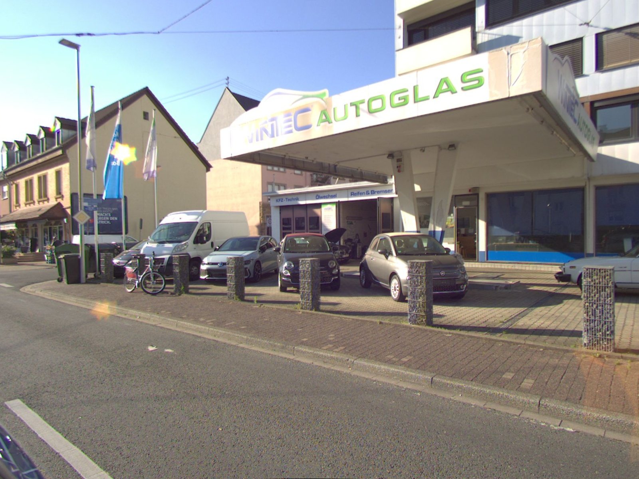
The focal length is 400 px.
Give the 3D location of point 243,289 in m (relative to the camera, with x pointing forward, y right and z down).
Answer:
(9.29, -1.78, 1.15)

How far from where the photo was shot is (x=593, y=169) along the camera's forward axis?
1366 cm

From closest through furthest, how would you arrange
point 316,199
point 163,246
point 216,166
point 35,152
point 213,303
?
1. point 213,303
2. point 163,246
3. point 316,199
4. point 35,152
5. point 216,166

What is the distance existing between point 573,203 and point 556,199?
1.84 feet

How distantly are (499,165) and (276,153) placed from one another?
8.94 metres

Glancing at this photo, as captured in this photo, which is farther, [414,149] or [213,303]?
[414,149]

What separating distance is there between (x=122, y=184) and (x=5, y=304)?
8.28 m

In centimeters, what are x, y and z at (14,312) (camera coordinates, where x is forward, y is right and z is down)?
(901, -698, 163)

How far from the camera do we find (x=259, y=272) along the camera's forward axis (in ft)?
41.8

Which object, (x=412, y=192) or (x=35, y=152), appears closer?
(x=412, y=192)

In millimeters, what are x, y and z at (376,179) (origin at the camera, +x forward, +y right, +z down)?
(17254, 2436, -2508)

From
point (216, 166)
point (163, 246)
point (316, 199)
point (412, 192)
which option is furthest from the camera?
point (216, 166)

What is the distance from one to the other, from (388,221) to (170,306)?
13331 millimetres

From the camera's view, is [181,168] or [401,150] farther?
[181,168]

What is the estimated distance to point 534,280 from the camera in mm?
12158

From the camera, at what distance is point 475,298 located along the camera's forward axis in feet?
29.9

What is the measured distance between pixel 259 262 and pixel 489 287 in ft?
22.3

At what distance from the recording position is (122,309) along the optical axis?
878 cm

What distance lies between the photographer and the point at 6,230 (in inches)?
1265

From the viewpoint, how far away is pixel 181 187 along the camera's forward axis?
33.9 meters

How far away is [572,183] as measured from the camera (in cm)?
1458

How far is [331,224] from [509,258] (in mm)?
9508

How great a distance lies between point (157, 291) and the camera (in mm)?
11125
